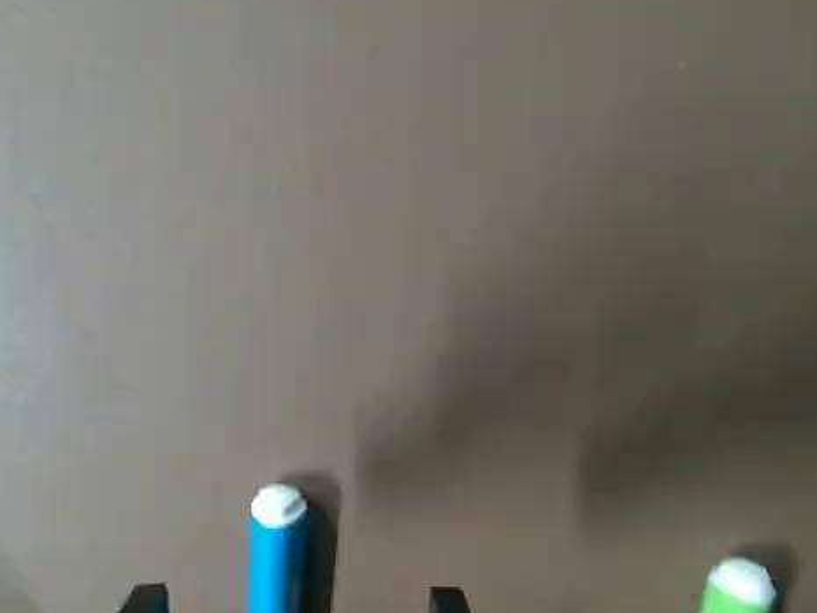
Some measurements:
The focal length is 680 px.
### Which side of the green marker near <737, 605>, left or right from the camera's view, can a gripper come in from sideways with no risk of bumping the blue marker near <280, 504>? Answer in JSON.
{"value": "right"}

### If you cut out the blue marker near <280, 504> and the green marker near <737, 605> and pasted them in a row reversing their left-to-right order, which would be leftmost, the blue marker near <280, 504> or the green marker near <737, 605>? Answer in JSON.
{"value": "the green marker"}

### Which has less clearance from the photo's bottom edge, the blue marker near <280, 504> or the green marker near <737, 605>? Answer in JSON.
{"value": "the green marker"}

